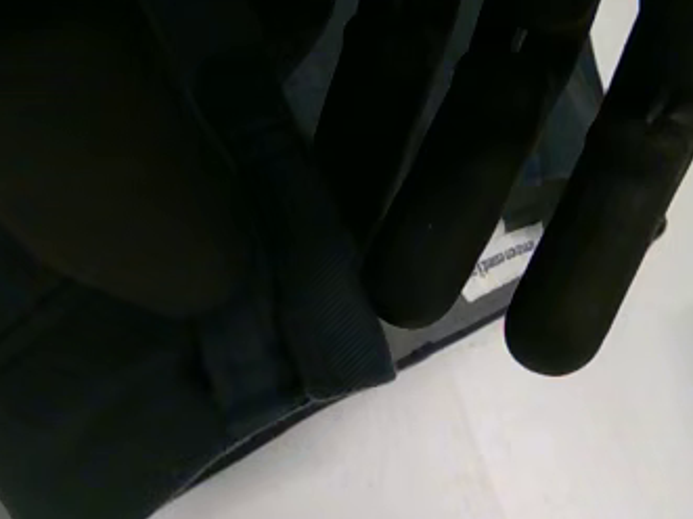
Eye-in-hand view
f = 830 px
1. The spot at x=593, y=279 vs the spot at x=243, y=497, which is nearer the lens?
The spot at x=593, y=279
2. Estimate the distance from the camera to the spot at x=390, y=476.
23cm
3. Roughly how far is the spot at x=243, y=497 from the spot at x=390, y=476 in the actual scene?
5cm
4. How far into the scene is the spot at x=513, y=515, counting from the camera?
27cm
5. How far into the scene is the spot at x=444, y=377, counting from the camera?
27cm
